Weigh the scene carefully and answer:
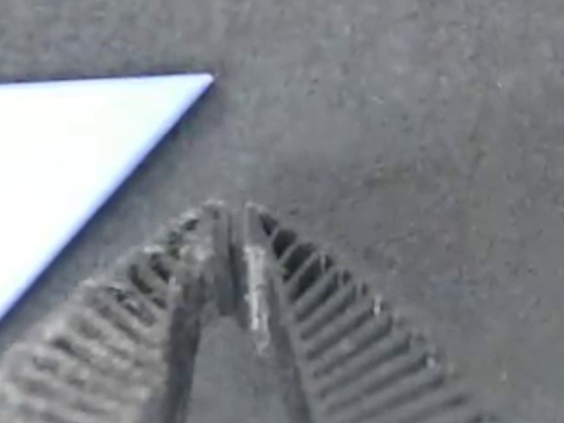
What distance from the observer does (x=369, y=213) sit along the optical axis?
0.146 m

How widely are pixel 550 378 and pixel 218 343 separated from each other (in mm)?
65

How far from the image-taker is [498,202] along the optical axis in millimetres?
148

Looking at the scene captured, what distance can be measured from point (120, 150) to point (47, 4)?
2.9 centimetres

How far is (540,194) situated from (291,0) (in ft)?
0.196

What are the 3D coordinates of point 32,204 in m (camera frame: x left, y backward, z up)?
(0.041, -0.132, 0.001)

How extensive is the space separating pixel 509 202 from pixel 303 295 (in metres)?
0.058

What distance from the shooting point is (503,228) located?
14.9 cm

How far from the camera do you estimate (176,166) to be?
14.1cm

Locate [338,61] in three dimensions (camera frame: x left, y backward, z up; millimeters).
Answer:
(-10, -141, 27)

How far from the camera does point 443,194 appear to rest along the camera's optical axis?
0.146 m

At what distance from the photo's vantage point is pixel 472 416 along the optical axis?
8.7 centimetres

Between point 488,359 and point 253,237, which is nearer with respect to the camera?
point 253,237

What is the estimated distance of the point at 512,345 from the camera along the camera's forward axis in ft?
0.499

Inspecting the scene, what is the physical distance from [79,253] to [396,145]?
0.060 metres

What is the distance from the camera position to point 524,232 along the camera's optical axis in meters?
0.149

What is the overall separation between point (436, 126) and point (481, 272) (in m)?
0.029

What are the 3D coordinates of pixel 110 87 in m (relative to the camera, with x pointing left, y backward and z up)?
(0.029, -0.132, 0.021)

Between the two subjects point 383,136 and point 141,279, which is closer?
point 141,279

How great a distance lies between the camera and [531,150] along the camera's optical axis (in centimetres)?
14.7

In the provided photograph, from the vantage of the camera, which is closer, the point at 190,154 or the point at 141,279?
the point at 141,279
